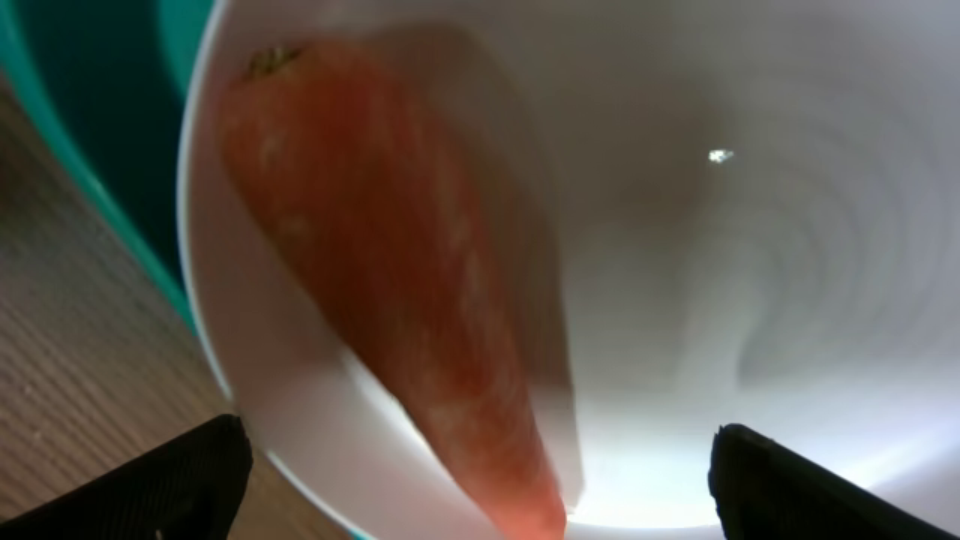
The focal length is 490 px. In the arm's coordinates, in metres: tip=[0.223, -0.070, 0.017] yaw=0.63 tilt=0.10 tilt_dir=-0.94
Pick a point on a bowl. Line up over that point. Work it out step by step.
Bowl: at (708, 140)
Where the gripper would land: (477, 436)
Offset right in the picture ≈ 0.041 m
Offset up in the picture ≈ 0.053 m
Picture right, in the arm's axes = (cos(yaw), sin(yaw)) = (cos(0.63), sin(0.63)) = (0.808, 0.589)
Picture up, in the arm's axes = (-sin(yaw), cos(yaw)) = (-0.589, 0.808)
Move = offset right × picture right + offset up × picture up = 0.041 × (0.808, 0.589) + 0.053 × (-0.589, 0.808) = (0.002, 0.067) m
Goal = tip + move = (0.223, -0.070) + (0.002, 0.067) = (0.225, -0.003) m
Distance to move = √(0.002² + 0.067²) = 0.067 m
Lined up before the move (within 0.02 m)? 0.067 ≥ 0.02, so no
